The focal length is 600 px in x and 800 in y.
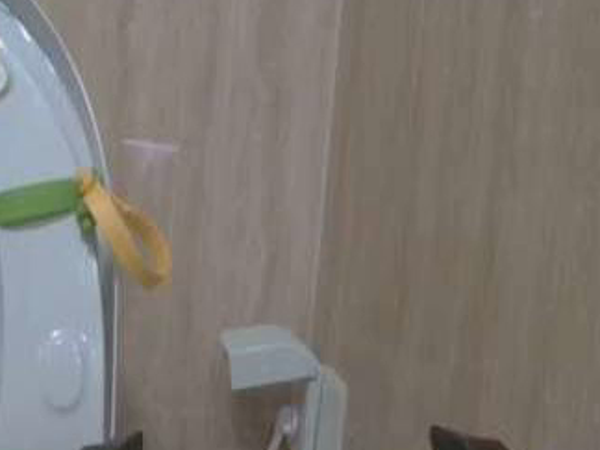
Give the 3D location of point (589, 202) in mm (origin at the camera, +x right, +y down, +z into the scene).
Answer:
(193, -11, 408)

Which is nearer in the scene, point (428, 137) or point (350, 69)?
point (428, 137)

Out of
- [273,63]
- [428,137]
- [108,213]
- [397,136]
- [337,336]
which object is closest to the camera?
[108,213]

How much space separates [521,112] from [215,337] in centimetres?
52.7

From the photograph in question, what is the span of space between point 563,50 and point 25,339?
441 mm

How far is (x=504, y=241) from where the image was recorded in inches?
19.32

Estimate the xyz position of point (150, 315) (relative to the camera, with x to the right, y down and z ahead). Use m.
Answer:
(-0.218, 0.099, 0.851)

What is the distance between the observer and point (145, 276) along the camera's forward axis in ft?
1.551

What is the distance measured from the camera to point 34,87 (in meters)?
0.511

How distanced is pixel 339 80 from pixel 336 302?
0.246 m

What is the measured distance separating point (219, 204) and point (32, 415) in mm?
453

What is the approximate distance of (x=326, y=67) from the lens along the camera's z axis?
0.899m

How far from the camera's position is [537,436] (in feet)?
1.414

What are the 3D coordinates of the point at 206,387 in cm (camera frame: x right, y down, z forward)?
(-14.0, 18.2, 87.1)

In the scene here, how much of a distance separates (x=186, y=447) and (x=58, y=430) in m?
0.433

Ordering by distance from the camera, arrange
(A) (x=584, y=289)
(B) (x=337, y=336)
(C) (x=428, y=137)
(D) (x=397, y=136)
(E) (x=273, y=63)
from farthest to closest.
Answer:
(E) (x=273, y=63)
(B) (x=337, y=336)
(D) (x=397, y=136)
(C) (x=428, y=137)
(A) (x=584, y=289)

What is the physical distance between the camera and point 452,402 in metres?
0.537

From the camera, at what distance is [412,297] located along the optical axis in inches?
24.71

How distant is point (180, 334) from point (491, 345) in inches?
19.64

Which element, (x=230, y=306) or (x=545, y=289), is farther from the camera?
(x=230, y=306)

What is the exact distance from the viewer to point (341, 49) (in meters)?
0.888

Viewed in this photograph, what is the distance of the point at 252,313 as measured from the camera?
0.890 meters

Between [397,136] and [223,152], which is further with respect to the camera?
[223,152]
